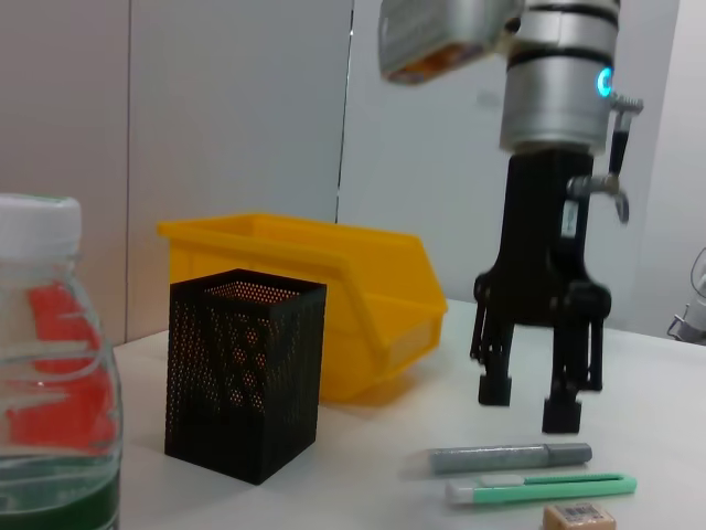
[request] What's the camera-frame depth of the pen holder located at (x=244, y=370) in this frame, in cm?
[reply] 38.8 cm
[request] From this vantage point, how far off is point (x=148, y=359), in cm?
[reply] 58.7 cm
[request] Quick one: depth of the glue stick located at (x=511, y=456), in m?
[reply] 0.436 m
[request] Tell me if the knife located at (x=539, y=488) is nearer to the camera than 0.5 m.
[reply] yes
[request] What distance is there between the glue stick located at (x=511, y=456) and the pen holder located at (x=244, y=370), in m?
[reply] 0.183 m
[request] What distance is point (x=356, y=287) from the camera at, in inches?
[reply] 19.0 in
